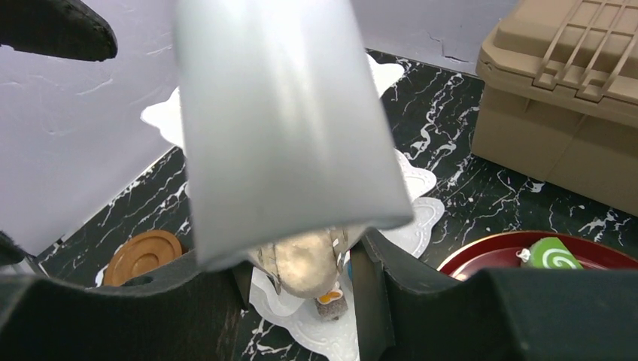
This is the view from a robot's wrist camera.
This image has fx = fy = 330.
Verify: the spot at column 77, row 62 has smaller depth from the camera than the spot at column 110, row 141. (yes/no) Yes
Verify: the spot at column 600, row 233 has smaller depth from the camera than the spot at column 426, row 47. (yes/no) Yes
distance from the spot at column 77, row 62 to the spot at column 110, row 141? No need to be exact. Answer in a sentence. Taking depth into account, the spot at column 77, row 62 and the spot at column 110, row 141 are 14 centimetres apart.
